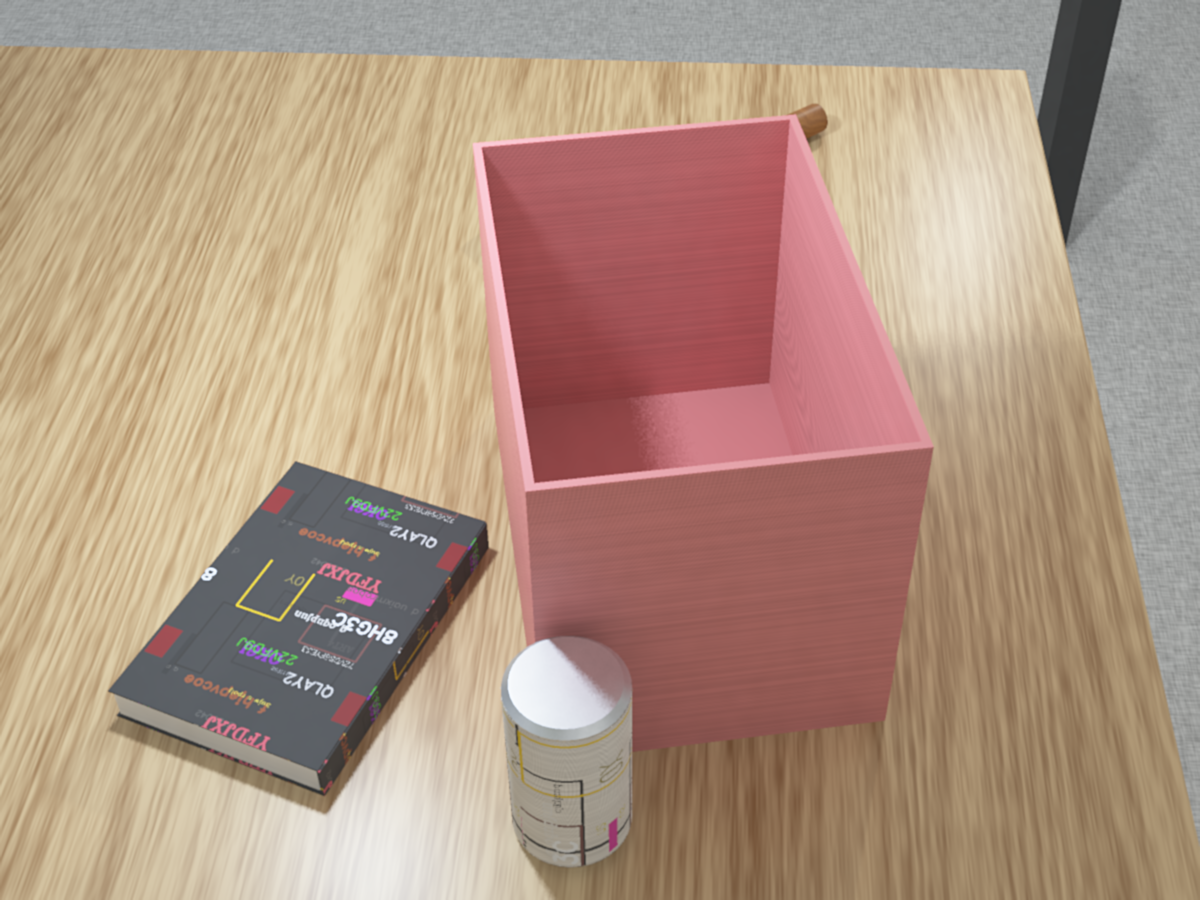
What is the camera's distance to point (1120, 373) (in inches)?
98.17

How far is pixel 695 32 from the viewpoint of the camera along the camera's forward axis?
3.242 metres

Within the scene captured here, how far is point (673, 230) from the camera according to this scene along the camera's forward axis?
105.4cm

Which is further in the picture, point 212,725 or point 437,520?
point 437,520

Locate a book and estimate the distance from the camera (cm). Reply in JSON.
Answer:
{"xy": [303, 626], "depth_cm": 97.5}

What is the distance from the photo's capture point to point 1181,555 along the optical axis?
2.224m

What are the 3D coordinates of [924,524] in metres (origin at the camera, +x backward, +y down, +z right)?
(-1.062, 0.048, 0.210)

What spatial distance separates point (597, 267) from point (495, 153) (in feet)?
0.369

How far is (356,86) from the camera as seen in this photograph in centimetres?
145.5

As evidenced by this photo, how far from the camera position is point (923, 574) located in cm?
103.1

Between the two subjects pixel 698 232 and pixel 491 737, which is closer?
pixel 491 737

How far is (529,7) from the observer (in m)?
3.322

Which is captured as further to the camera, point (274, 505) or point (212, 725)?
point (274, 505)

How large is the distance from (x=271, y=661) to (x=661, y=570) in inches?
10.36

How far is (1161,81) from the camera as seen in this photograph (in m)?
3.089

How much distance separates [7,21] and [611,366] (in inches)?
103.21

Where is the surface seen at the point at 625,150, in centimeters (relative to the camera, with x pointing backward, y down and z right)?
(-100.6, -18.4, 1.6)

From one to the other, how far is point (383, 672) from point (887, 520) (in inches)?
12.24
